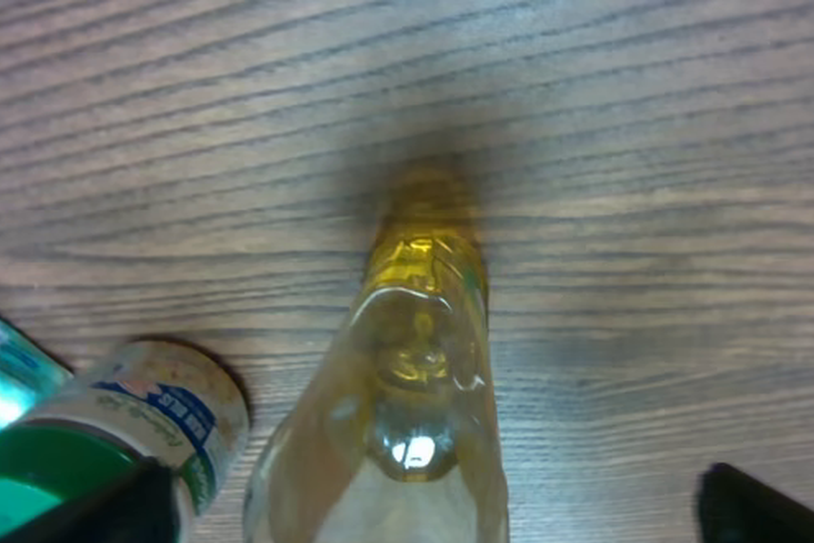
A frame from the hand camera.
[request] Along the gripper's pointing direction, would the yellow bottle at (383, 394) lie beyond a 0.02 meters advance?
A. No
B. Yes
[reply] A.
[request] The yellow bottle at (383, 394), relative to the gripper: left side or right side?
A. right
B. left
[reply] B.
